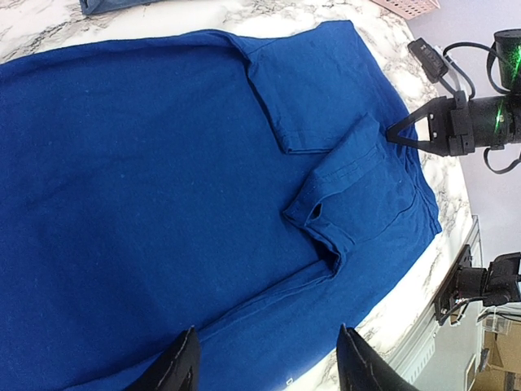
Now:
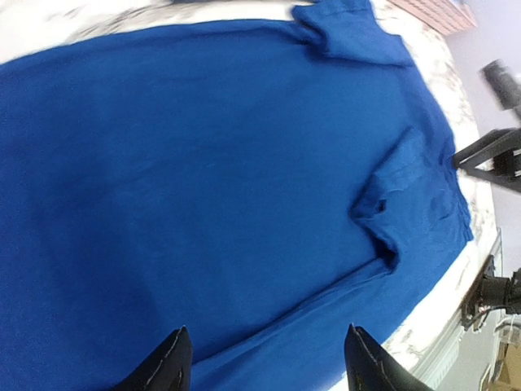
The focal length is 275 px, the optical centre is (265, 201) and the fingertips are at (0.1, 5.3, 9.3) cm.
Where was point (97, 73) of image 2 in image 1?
[17, 96]
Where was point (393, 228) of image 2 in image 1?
[336, 228]
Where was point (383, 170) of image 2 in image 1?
[320, 168]
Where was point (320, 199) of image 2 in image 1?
[245, 202]
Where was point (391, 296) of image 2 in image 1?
[338, 299]
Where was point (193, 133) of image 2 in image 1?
[103, 145]
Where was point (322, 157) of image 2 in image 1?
[246, 158]
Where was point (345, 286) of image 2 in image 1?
[275, 293]
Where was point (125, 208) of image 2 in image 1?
[44, 223]
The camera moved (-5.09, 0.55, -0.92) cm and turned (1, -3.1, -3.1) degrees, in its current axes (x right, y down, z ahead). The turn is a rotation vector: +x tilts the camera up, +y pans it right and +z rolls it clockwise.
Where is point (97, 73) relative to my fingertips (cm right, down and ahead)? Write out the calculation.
Match in image 1: (17, 96)
Lens distortion: too large to triangulate
Depth ≈ 15.0 cm
Right of the camera ≈ -11.5 cm
Down from the camera ≈ -8.7 cm
Offset = (right, down, depth) - fingertips = (-11.5, -8.7, 15.0) - (0.1, 5.3, 9.3) = (-11.6, -14.0, 5.7) cm
Between the fingers? no
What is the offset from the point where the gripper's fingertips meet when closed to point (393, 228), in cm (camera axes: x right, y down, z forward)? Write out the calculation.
Match in image 1: (336, 228)
Lens distortion: too large to triangulate
Depth ≈ 26.0 cm
Right of the camera ≈ 13.1 cm
Down from the camera ≈ 2.8 cm
Offset = (right, down, depth) - fingertips = (13.1, 2.8, 26.0) - (0.1, 5.3, 9.3) = (13.0, -2.5, 16.7) cm
Between the fingers? no
